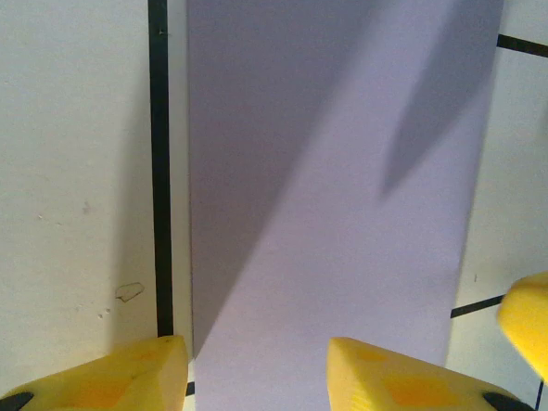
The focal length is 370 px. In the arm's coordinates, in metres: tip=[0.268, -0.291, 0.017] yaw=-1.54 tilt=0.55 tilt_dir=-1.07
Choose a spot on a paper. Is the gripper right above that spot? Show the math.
Paper: pixel (325, 181)
Where the gripper would land: (240, 338)
Gap right in the picture ≈ 0.026 m
Gap up in the picture ≈ 0.042 m
Picture right, in the arm's axes = (cos(yaw), sin(yaw)) = (cos(-1.54), sin(-1.54)) = (0.031, -1.000)
Picture up, in the arm's axes = (-sin(yaw), cos(yaw)) = (1.000, 0.031)
Move = gap right × picture right + gap up × picture up = 0.026 × (0.031, -1.000) + 0.042 × (1.000, 0.031) = (0.043, -0.025) m
New position = tip + move = (0.268, -0.291) + (0.043, -0.025) = (0.311, -0.316) m
Length of the move = √(0.043² + (-0.025)²) = 0.050 m
Lined up (within 0.02 m)? 0.050 ≥ 0.02, so no
